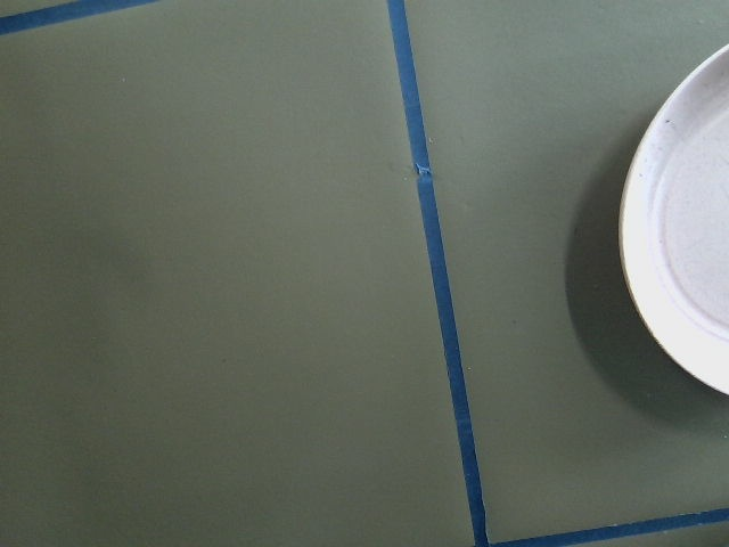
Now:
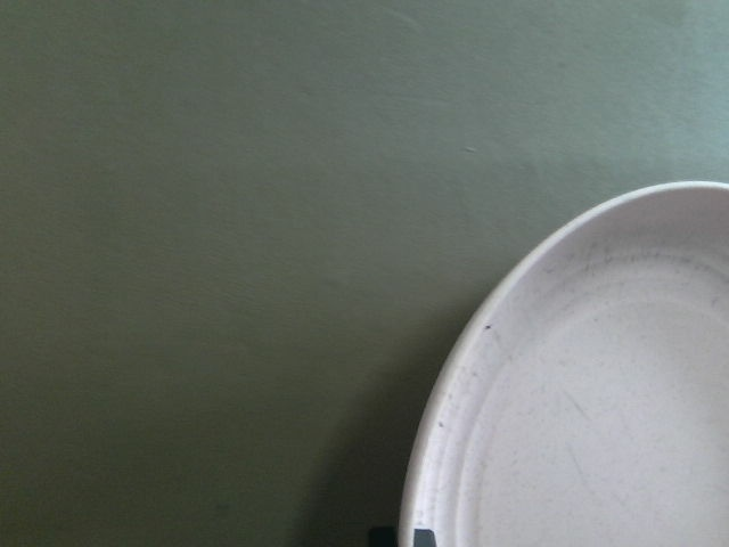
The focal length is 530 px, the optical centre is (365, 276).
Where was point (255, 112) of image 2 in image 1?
[573, 23]
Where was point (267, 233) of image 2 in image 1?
[582, 86]
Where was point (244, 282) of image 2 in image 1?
[573, 113]
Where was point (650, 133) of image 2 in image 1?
out of view
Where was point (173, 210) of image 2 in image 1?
[537, 81]
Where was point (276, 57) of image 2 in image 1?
out of view
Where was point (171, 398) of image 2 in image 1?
[543, 173]
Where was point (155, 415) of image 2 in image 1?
[536, 181]
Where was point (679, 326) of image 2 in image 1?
out of view
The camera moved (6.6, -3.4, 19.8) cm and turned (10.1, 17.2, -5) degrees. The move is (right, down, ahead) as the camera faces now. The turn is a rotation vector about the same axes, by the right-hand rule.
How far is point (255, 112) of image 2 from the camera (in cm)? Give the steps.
Same point in image 1: (573, 23)
Lens distortion: small
With the camera's turn undone = (573, 23) rotated by (-10.1, -17.2, 5) degrees = (412, 153)
Parallax in x = 412 - 255 = 157 px
Pixels from centre = 412 - 365 = 47 px
Depth = (focal length * move right - pixels from centre * move ahead) / parallax = (530 * 6.6 - 47 * 19.8) / 157 = (3498 - 930.6) / 157 = 2567.4 / 157 = 16.4 cm
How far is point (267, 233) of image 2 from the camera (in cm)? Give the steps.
Same point in image 1: (582, 86)
Lens distortion: small
With the camera's turn undone = (582, 86) rotated by (-10.1, -17.2, 5) degrees = (417, 207)
Parallax in x = 417 - 267 = 150 px
Pixels from centre = 417 - 365 = 52 px
Depth = (focal length * move right - pixels from centre * move ahead) / parallax = (530 * 6.6 - 52 * 19.8) / 150 = (3498 - 1029.6) / 150 = 2468.4 / 150 = 16.5 cm
